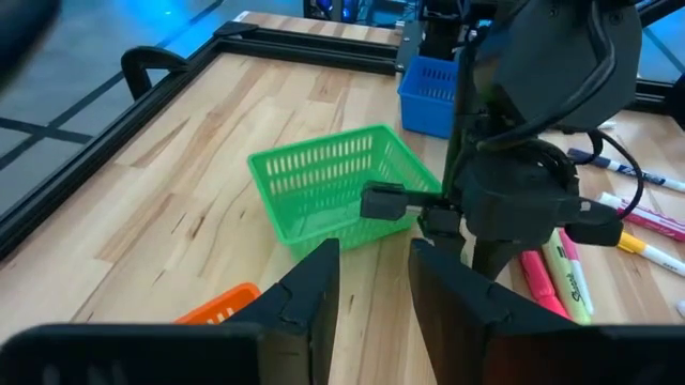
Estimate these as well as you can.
Input: Gust hitting the pink marker at (536, 274) on its centre-facing side: would it move right or left in the photo?
A: right
B: left
Output: A
Input: Going by the picture, should the pink marker at (536, 274) be shifted left or right to make it more off-centre?
A: left
B: right
Output: B
